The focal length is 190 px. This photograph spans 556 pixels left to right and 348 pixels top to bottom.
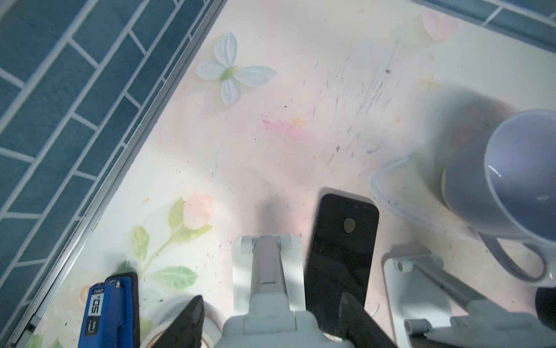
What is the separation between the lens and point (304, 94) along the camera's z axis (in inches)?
11.17

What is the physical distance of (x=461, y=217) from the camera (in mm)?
217

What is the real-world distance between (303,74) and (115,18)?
0.249 metres

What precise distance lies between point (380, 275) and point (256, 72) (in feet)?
1.015

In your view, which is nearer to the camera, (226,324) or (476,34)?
(226,324)

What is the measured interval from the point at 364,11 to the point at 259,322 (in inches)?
16.27

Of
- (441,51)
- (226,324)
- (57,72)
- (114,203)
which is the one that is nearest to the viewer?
(226,324)

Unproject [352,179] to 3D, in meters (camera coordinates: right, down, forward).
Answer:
(0.109, -0.013, 0.258)

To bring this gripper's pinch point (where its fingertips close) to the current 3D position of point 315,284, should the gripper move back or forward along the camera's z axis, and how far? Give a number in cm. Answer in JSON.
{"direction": "forward", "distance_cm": 13.8}

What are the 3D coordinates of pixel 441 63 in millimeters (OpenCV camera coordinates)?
(248, -173, 284)

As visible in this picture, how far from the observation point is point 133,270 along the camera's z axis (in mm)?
248

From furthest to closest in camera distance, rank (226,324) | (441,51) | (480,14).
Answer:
(480,14) > (441,51) > (226,324)

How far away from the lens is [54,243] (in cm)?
28.5

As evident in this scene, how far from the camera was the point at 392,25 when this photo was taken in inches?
11.79

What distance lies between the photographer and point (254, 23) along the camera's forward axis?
310 millimetres

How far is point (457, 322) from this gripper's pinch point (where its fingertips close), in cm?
17.7

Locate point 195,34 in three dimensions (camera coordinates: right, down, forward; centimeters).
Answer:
(-14.1, -27.5, 36.9)

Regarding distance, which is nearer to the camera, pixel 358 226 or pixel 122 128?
pixel 358 226

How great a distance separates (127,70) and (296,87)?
0.246m

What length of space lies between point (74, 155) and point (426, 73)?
503 mm

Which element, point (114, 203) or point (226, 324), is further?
point (114, 203)

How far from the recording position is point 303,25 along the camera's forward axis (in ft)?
1.003

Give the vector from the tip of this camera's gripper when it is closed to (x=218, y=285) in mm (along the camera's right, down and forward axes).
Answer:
(-63, 58, 146)

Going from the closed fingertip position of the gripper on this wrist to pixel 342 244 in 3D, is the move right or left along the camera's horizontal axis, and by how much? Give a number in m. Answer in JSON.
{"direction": "right", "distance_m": 0.088}

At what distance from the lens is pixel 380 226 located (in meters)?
0.246

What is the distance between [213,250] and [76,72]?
25.5cm

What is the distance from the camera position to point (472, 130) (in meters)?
0.264
